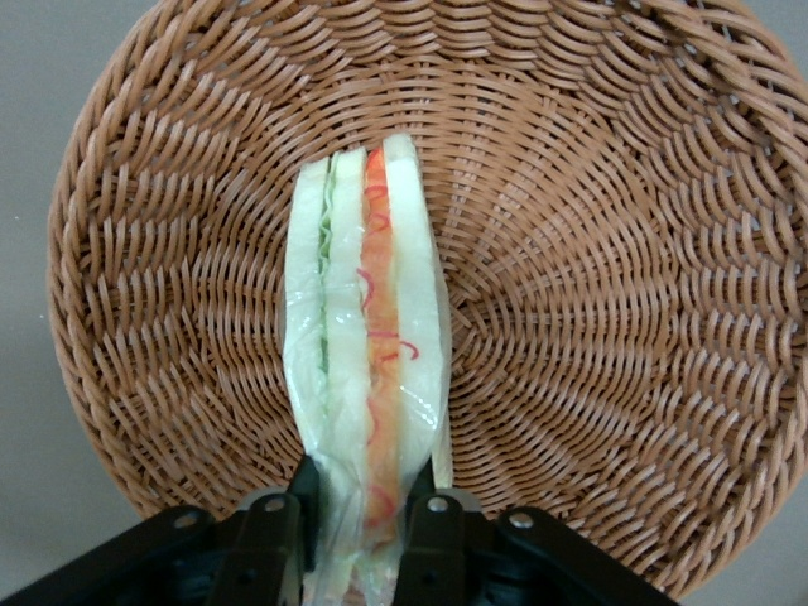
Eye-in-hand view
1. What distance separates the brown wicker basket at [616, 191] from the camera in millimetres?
199
